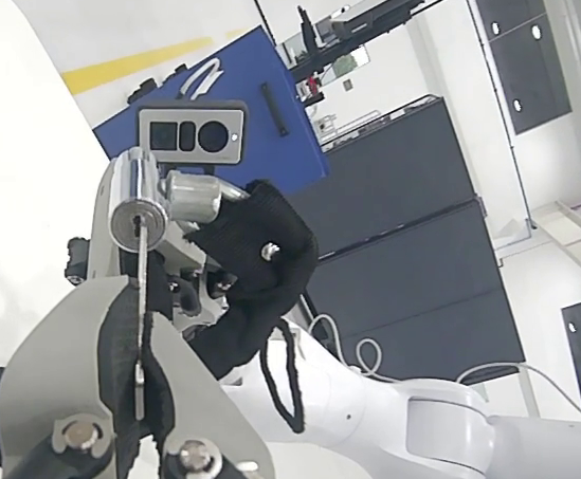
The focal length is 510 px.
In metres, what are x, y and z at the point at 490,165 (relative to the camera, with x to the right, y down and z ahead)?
(2.271, -0.827, 6.945)

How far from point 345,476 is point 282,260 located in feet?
14.148

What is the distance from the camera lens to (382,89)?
6421 mm

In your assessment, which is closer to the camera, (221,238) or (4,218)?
(221,238)

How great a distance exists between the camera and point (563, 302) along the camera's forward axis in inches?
268.84

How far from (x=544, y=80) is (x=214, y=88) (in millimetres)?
6233

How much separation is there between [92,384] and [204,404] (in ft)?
0.075

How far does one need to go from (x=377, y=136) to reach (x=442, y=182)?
0.588m

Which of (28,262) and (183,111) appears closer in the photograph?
(183,111)

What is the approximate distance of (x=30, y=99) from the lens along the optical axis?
539mm

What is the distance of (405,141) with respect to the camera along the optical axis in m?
4.195

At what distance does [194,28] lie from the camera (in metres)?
4.512

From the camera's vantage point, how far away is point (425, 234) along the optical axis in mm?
4368

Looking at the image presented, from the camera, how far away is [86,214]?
0.554m

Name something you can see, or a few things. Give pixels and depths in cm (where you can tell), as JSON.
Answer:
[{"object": "key", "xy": [143, 287]}, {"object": "keyhole", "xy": [137, 221], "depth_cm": 15.7}]

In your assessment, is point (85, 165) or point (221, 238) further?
point (85, 165)

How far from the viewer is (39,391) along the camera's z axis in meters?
0.089

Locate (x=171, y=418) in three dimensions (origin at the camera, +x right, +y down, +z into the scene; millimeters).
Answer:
(-22, 34, 94)
